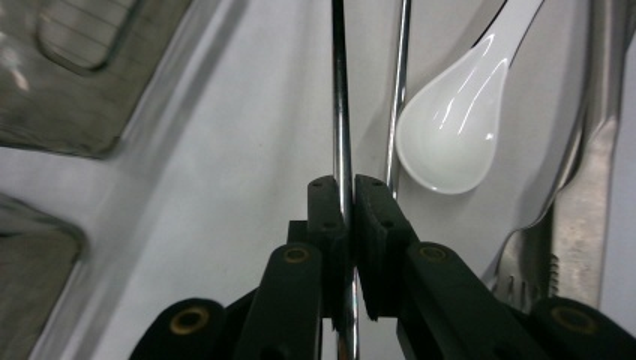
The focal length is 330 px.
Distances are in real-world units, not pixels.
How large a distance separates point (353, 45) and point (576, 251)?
0.427ft

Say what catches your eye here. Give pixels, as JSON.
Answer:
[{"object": "chopstick", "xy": [339, 90]}]

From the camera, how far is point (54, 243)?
133 millimetres

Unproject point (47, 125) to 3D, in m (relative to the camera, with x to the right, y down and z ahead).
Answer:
(-0.093, -0.019, 0.111)

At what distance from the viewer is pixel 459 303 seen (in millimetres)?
54

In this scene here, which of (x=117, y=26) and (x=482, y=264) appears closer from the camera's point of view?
(x=117, y=26)

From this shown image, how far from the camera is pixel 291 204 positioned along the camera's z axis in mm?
150

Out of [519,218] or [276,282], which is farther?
[519,218]

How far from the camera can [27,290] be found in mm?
124

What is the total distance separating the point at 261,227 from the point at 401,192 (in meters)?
0.066

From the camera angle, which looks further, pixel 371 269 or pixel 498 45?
pixel 498 45

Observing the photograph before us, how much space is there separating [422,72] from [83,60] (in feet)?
0.445

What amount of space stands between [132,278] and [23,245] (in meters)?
0.043

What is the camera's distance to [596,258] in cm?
13.2

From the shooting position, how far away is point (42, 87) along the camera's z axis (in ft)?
0.334

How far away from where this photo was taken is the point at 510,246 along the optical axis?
0.146 m

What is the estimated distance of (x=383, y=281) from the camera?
7.3cm

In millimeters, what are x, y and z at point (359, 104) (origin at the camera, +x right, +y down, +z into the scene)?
(19, -35, 151)
